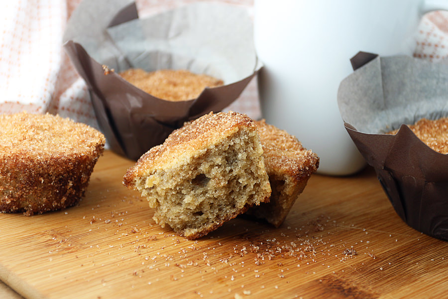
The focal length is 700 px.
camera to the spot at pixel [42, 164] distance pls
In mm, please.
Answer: The spot at pixel [42, 164] sits about 342 millimetres away.
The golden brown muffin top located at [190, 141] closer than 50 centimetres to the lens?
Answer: yes
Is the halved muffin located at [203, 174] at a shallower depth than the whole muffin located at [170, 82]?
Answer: yes
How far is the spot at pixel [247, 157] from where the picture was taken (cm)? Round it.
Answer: Depth: 33 centimetres.
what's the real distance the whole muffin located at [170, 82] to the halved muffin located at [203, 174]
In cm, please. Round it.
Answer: Looks like 13 centimetres.
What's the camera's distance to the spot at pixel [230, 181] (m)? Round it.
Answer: The spot at pixel [230, 181] sits about 0.33 metres away.
